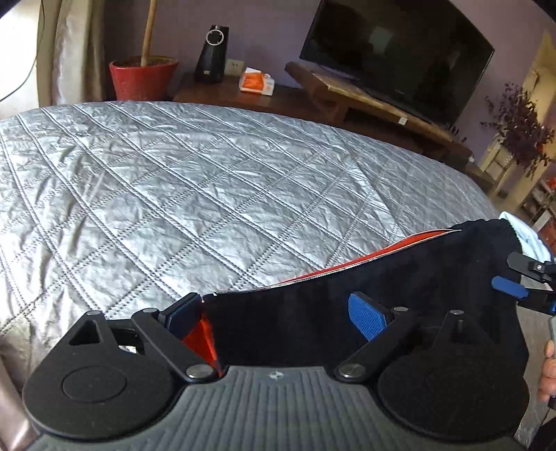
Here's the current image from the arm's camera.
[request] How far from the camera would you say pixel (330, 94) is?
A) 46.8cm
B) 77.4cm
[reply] B)
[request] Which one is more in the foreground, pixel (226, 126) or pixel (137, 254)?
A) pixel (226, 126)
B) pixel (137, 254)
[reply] B)
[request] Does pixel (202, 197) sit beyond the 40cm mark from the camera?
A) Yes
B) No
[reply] B)
